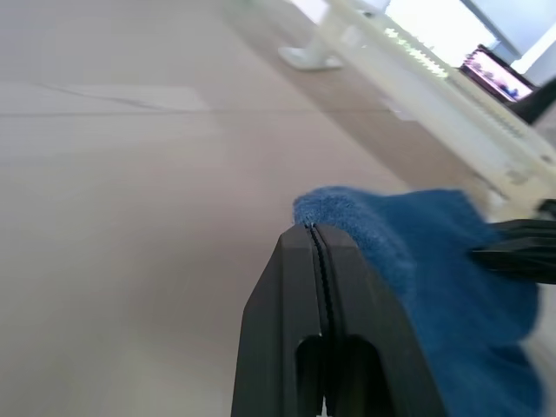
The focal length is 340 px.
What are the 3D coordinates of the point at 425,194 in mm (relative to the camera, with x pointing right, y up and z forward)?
(81, 8, 188)

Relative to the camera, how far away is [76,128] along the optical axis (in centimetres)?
18.6

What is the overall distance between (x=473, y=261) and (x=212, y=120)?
0.655 ft

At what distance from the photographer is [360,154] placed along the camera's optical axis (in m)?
0.37

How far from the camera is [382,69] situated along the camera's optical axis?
0.36 meters

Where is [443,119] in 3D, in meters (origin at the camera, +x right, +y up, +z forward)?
(0.169, 0.092, 0.350)

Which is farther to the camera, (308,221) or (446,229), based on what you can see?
(446,229)

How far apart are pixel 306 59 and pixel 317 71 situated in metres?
0.04

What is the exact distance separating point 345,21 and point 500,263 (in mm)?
297

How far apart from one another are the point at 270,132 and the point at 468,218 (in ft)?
0.57

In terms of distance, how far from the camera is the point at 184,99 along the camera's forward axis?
0.26m

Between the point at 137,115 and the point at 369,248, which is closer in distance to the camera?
the point at 369,248

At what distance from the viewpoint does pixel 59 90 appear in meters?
0.20

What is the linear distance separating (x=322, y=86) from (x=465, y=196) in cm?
30.7

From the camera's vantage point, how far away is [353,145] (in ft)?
1.22

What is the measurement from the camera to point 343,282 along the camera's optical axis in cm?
6.7

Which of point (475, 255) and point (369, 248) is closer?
point (369, 248)

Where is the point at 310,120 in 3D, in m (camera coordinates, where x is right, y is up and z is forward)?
(0.033, 0.093, 0.359)

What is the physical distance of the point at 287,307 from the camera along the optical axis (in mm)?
61

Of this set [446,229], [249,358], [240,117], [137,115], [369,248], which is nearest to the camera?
[249,358]

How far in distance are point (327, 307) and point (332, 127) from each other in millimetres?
335

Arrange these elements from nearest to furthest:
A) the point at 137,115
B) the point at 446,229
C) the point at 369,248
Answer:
the point at 369,248 < the point at 446,229 < the point at 137,115

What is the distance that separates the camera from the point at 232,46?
1.265ft
